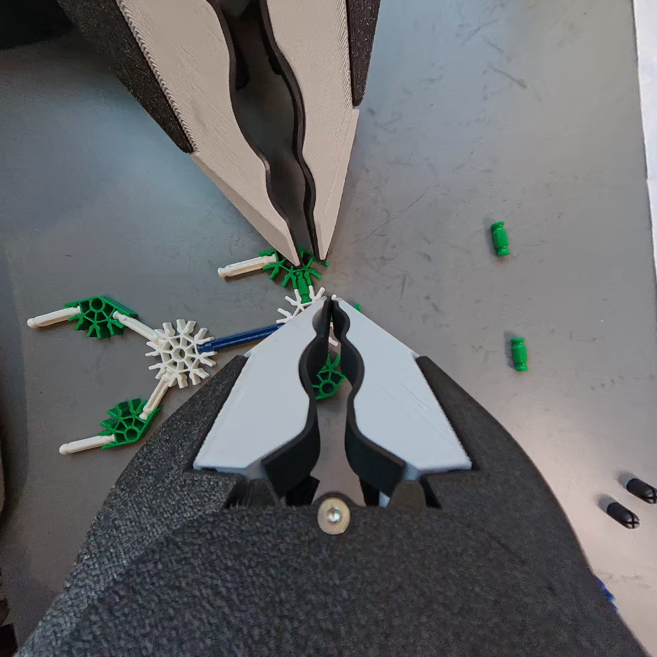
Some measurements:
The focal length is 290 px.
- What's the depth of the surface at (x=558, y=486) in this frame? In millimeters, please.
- ~154 mm
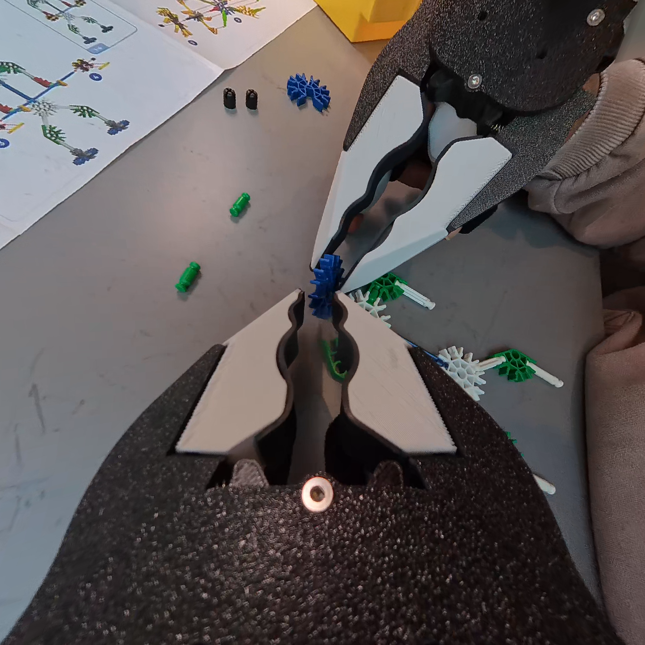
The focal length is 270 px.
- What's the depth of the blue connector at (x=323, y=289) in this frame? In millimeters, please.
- ~147 mm
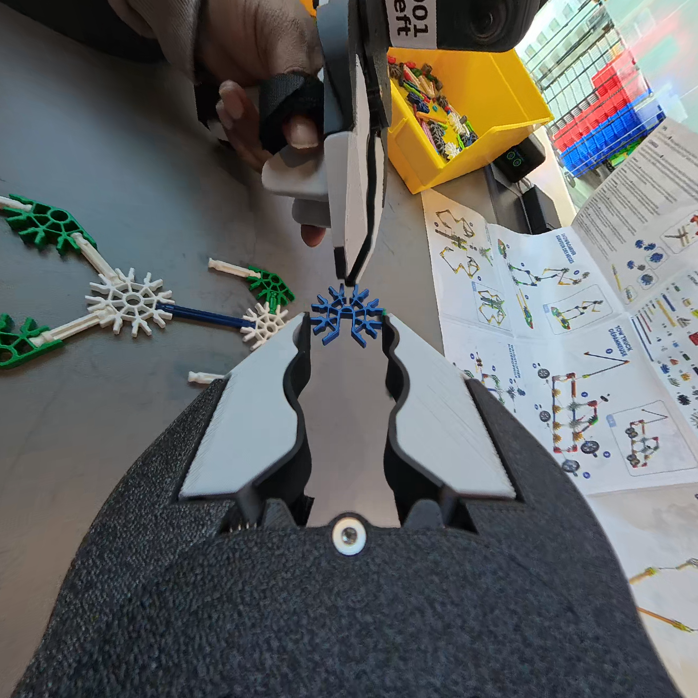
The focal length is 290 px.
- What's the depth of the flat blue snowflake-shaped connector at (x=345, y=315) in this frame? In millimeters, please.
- ~150 mm
